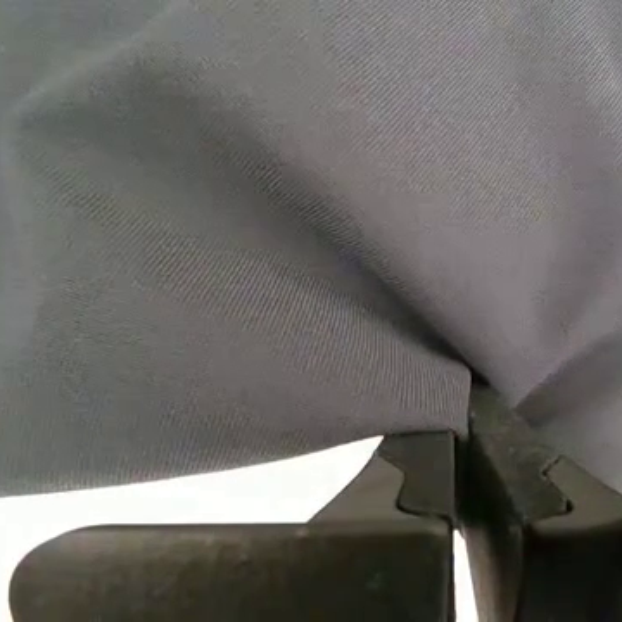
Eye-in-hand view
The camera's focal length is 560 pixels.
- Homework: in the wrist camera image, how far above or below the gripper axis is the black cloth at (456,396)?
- up 0.9 cm
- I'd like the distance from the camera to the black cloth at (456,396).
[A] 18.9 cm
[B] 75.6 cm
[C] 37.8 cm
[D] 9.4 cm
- D
